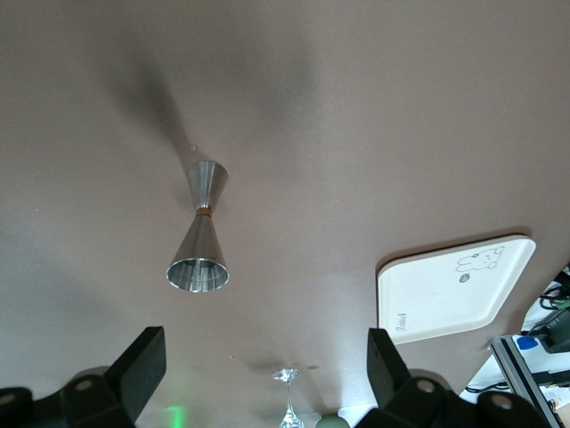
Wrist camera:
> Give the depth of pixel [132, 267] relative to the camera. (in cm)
43.6 cm
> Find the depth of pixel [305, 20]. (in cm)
24.2 cm
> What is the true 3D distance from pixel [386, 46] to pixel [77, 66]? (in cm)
22.9 cm
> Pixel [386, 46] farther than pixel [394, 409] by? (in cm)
17.1 cm
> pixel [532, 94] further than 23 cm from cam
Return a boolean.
true
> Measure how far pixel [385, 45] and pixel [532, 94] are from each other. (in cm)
15.4 cm
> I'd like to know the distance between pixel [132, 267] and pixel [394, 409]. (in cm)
41.3 cm
